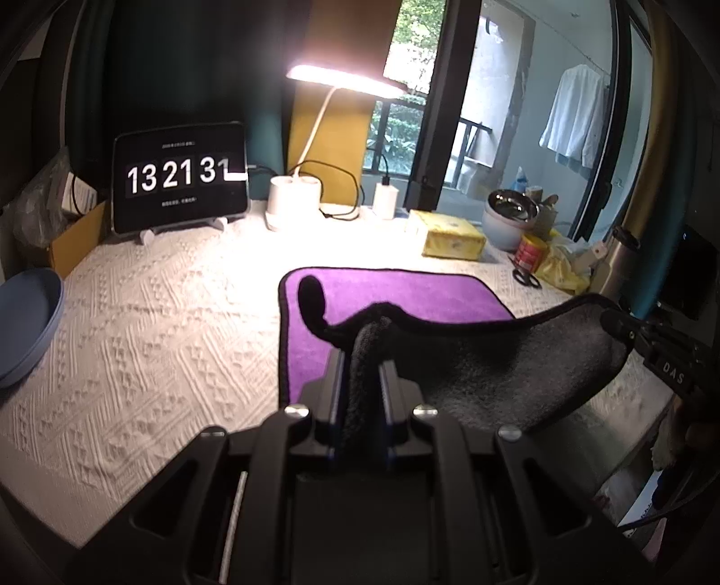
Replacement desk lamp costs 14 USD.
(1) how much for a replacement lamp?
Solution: 14 USD
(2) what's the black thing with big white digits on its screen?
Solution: a tablet showing a clock
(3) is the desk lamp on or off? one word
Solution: On
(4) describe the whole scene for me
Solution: A gripper is holding up part of a dark grey fuzzy cloth over a table with a pale textured cover, and a purple cloth surface lies flat behind it. A tablet, a desk lamp, a yellow packet and some bowls sit toward the back. Behind them is a window with greenery outside and a white garment hanging up.
(5) How far into the scene is pixel <279, 226>, counting from the camera (cm)? Digits only.
Solution: 43.2
